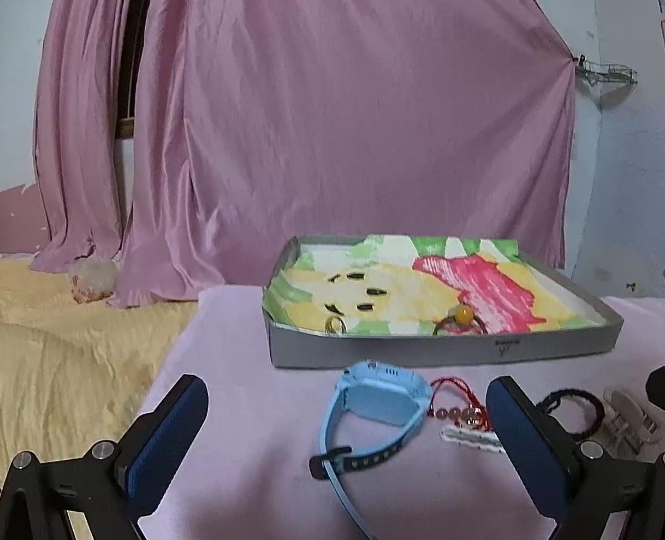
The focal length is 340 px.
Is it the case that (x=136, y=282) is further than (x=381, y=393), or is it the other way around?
(x=136, y=282)

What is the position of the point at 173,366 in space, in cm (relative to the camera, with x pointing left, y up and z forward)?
(12.3, -7.3, 23.0)

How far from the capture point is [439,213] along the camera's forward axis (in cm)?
106.8

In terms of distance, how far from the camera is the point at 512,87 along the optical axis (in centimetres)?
93.3

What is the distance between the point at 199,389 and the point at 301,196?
3.111 feet

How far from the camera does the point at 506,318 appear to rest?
31.8 centimetres

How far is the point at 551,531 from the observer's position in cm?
10.6

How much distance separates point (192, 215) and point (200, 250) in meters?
0.125

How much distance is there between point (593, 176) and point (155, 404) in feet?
5.437

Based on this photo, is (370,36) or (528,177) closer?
(370,36)

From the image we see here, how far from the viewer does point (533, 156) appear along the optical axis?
0.991m

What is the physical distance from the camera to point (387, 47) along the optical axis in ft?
2.974

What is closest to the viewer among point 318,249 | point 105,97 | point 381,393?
point 381,393

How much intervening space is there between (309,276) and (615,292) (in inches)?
51.92

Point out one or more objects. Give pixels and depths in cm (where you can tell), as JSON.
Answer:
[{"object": "grey tray", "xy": [440, 351], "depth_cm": 23.4}, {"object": "blue watch", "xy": [378, 400], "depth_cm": 18.3}, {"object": "small metal ring", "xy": [335, 325]}, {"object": "pink-covered table", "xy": [244, 449], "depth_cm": 16.8}, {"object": "bright cartoon-print cloth", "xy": [435, 291], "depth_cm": 38.3}, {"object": "yellow bead", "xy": [462, 318], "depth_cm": 28.6}]

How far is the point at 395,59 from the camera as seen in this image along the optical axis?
3.019 feet

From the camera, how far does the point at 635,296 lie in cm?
88.2

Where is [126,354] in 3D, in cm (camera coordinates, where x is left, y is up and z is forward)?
(46.5, -18.3, 63.7)
